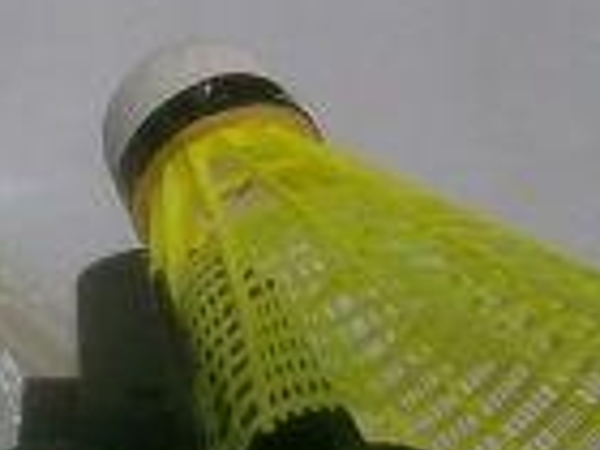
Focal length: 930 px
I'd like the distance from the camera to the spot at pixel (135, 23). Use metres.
0.429 metres
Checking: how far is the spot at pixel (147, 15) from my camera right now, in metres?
0.434 metres
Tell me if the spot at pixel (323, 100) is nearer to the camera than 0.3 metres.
nope
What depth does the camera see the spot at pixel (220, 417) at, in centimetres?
8.5 centimetres
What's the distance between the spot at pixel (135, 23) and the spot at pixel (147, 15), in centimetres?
0.8 centimetres
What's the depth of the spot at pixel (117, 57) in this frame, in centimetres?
41.8 centimetres
